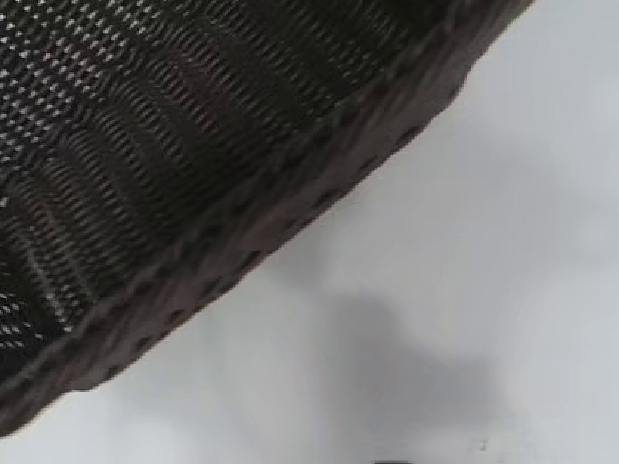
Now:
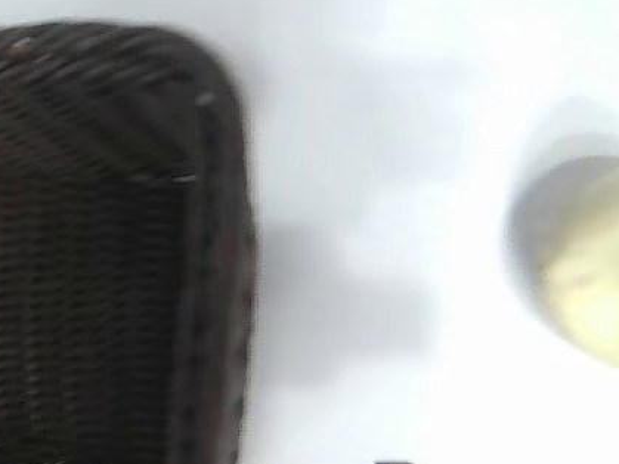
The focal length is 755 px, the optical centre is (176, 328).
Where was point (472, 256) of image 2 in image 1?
out of view
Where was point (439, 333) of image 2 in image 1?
out of view
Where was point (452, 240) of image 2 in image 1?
out of view
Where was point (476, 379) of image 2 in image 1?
out of view
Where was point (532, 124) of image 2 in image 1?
out of view
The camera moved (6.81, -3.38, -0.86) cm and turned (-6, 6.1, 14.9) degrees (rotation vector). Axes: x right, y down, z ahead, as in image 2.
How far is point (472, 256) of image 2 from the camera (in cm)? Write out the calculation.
Match in image 1: out of view, so can't triangulate
Depth ≈ 28.2 cm
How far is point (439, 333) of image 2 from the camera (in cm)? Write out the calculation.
Match in image 1: out of view, so can't triangulate
Depth ≈ 28.5 cm
